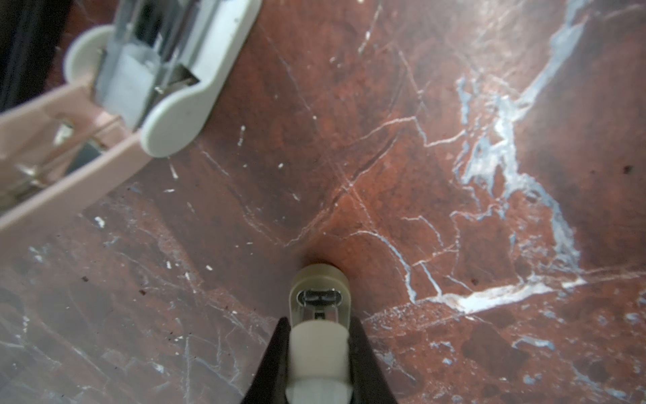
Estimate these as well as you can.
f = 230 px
The spot at (430, 349) vs the spot at (546, 186), which is nearer the lens? the spot at (546, 186)
Of the two, the spot at (361, 27) and the spot at (376, 215), which one is farther back? I'd go with the spot at (376, 215).
Looking at this photo, what's the depth of the spot at (368, 190)? [mm] Roughly is fine. It's about 88 millimetres away.
